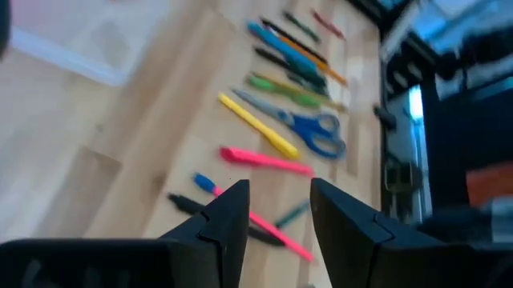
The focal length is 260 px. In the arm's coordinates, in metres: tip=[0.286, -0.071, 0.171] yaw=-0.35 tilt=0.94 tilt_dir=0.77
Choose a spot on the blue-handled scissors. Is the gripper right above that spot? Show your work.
Blue-handled scissors: at (316, 131)
Going straight down, the gripper lands at: (173, 238)
Offset right in the image ≈ 0.183 m
Offset up in the image ≈ 0.161 m
Image right, in the arm's axes = (cos(yaw), sin(yaw)) = (cos(-0.35), sin(-0.35)) = (0.939, -0.343)
Image up, in the arm's axes = (-sin(yaw), cos(yaw)) = (0.343, 0.939)
Move = offset right × image right + offset up × image up = 0.183 × (0.939, -0.343) + 0.161 × (0.343, 0.939) = (0.227, 0.088) m
New position = tip + move = (0.286, -0.071) + (0.227, 0.088) = (0.513, 0.017) m
Distance to move = √(0.227² + 0.088²) = 0.243 m
Lined up (within 0.02 m)? 0.243 ≥ 0.02, so no
